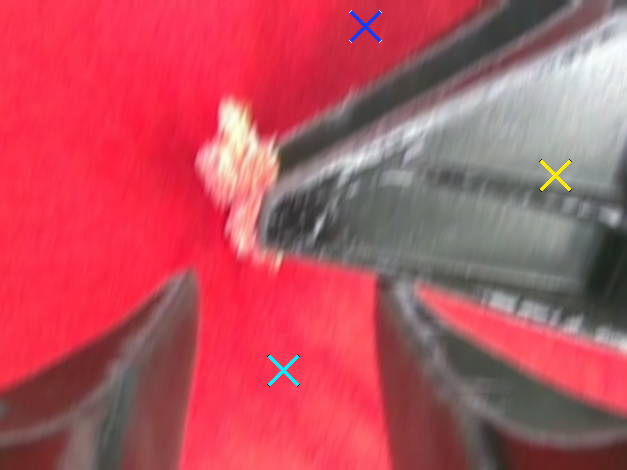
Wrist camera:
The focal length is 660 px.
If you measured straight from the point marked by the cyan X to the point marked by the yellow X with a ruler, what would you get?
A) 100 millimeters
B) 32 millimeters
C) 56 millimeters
A
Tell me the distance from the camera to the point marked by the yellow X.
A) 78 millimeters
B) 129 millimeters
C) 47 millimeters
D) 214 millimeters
B
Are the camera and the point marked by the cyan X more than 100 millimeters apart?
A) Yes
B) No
A
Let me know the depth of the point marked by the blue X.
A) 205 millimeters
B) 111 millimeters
A
